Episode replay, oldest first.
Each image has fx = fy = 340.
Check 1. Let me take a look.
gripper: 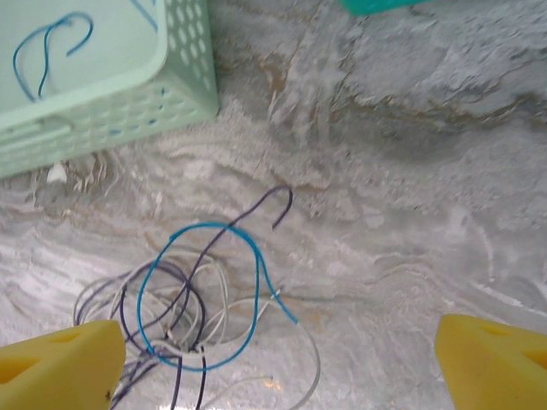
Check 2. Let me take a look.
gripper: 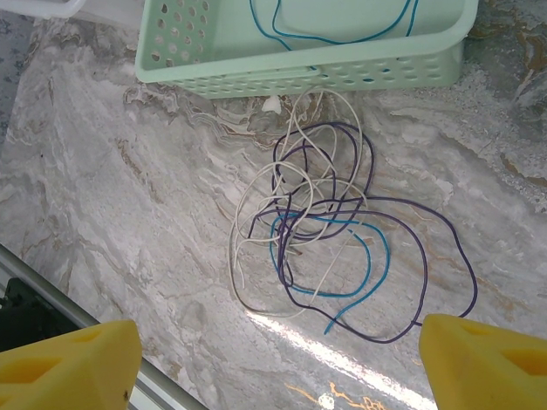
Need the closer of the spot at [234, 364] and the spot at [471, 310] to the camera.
spot at [471, 310]

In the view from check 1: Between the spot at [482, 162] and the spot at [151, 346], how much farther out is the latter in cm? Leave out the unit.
3.6

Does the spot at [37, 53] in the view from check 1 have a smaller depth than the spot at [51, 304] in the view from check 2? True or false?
true

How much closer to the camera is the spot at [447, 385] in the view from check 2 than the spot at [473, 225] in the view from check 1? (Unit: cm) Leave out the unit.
10.8

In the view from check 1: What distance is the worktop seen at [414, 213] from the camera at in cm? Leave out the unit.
19.9

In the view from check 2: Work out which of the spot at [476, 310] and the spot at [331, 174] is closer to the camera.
spot at [476, 310]

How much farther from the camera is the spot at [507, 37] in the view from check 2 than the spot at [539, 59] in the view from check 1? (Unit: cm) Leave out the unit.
3.4

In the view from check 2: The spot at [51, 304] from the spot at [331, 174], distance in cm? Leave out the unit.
42.7

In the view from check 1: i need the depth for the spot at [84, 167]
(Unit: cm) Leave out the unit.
27.6

